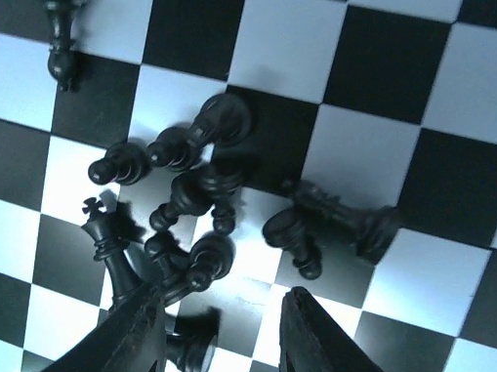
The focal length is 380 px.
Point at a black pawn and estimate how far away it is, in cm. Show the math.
Location: (283, 229)
Edge pixels: (275, 214), (310, 279)
Size in pixels = √((310 - 275)² + (279 - 214)²) = 74 px
True size ≈ 2.5 cm
Depth = focal length × true size / size in pixels = 380 × 2.5 / 74 = 12.8 cm
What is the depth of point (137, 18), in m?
0.13
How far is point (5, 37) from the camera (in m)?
0.14
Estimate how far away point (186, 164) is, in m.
0.13
